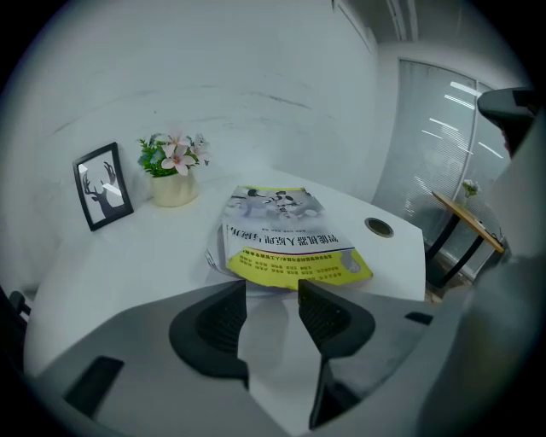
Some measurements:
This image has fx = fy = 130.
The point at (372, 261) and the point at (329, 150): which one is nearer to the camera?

the point at (372, 261)

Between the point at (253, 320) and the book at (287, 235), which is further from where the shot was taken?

the book at (287, 235)

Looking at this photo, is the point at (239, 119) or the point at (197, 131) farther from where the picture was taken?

the point at (239, 119)

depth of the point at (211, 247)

18.4 cm

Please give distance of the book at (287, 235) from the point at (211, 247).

11.6 cm

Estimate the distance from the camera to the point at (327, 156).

87.2 cm

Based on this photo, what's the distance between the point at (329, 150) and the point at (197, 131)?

88.4 cm

